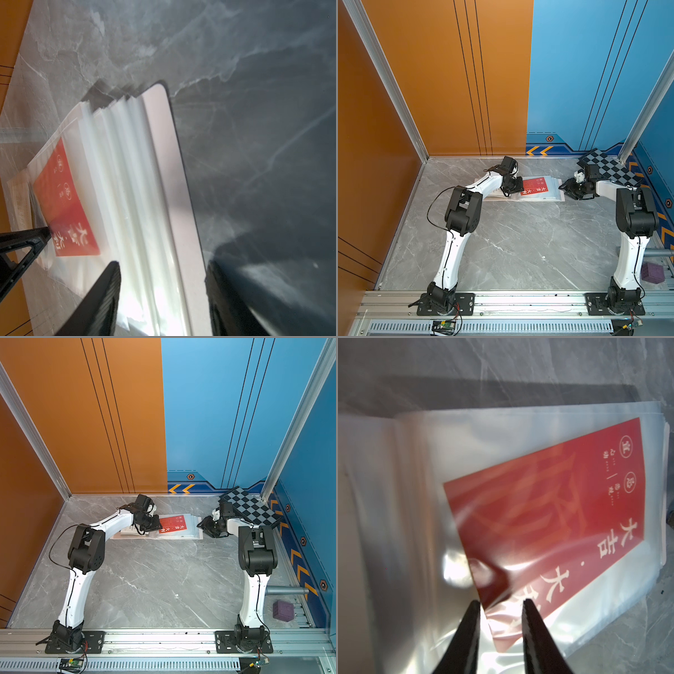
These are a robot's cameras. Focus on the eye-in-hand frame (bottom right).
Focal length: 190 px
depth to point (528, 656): 0.08 m
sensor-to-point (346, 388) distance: 0.07 m
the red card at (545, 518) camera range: 0.11 m
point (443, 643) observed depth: 0.10 m
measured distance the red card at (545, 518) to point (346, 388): 0.11 m
